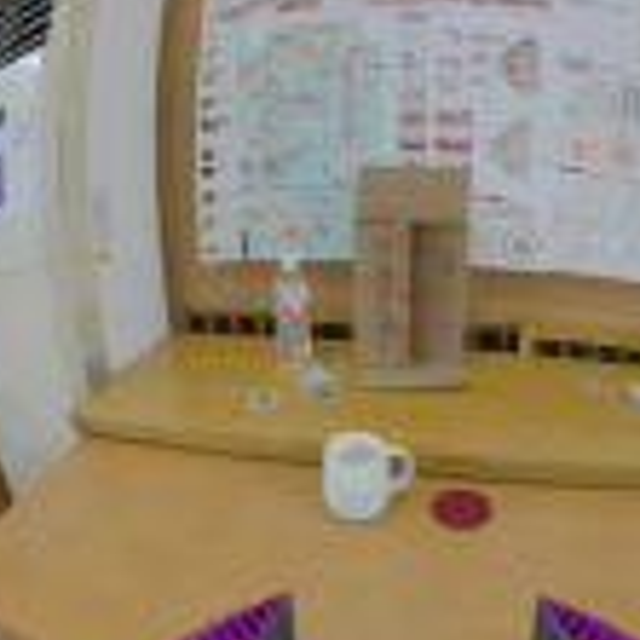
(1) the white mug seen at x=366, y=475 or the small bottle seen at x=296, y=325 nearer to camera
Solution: the white mug
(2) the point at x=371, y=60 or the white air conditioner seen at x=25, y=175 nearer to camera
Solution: the white air conditioner seen at x=25, y=175
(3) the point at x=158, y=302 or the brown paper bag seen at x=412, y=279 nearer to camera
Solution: the brown paper bag seen at x=412, y=279
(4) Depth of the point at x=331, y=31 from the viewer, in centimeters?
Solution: 103.5 centimeters
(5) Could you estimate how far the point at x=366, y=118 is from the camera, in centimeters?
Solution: 107.8 centimeters
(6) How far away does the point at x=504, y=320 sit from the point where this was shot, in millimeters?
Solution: 1125 millimeters
